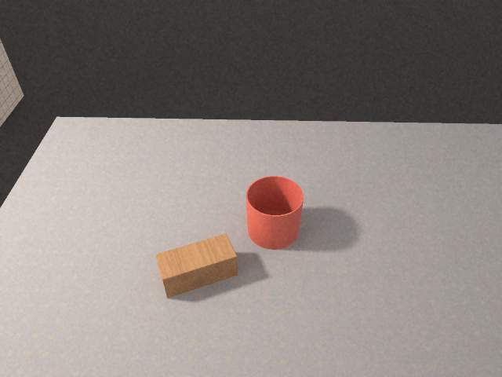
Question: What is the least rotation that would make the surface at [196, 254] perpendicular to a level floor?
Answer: ~90 degrees

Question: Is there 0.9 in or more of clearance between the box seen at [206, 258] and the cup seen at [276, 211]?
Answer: Yes

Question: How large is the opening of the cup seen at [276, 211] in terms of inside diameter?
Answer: ~3.7 in

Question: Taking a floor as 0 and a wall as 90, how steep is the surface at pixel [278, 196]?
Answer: ~89 degrees

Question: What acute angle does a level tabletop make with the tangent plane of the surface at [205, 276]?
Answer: ~90 degrees

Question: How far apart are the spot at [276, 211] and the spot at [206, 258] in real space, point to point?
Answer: ~7.7 in

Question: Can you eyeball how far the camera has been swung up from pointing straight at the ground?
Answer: ~46 degrees

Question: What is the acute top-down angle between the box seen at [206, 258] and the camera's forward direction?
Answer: ~69 degrees

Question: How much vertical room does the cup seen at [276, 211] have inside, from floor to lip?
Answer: ~3.4 in

